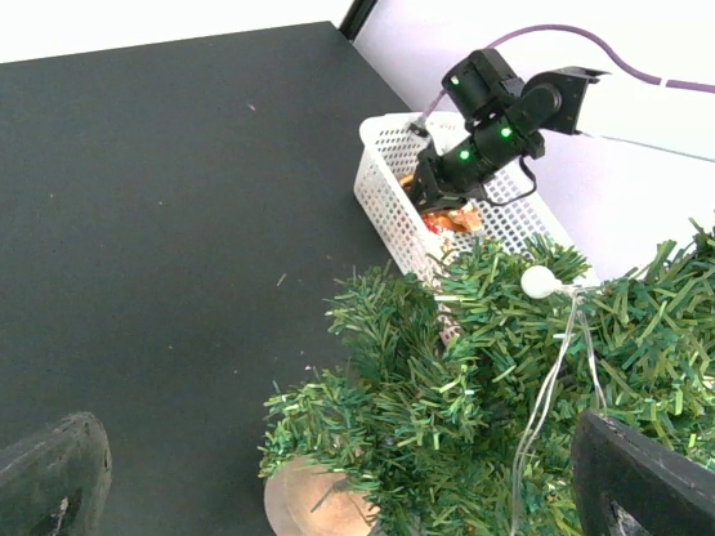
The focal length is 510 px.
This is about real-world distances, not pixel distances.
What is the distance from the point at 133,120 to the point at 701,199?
2.627ft

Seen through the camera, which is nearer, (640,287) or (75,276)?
(640,287)

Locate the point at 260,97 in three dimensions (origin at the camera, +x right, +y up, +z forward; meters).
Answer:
(-0.141, 0.249, 0.732)

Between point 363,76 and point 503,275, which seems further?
point 363,76

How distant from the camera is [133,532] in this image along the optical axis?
0.392m

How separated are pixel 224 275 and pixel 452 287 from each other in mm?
361

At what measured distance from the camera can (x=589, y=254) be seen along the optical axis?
0.892m

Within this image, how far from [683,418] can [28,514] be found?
251mm

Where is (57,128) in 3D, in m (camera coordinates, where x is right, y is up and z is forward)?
(-0.331, 0.154, 0.542)

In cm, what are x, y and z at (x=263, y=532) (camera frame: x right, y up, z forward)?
(-8.3, -23.3, 43.9)

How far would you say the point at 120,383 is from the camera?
444 millimetres

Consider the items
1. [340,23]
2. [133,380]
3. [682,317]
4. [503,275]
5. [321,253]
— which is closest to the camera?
[682,317]

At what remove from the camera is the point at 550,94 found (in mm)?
509

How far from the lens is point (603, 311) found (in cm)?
21.7

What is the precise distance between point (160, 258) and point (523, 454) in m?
0.426

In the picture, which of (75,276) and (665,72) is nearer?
(75,276)

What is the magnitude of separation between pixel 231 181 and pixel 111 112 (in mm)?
160

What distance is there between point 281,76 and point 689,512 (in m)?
0.802

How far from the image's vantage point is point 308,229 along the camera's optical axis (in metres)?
0.645

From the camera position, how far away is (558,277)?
0.936 feet

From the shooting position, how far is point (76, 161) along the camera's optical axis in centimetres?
53.3

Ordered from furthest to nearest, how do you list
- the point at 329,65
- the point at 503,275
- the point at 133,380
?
the point at 329,65, the point at 133,380, the point at 503,275

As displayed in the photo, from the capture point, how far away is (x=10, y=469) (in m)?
0.067
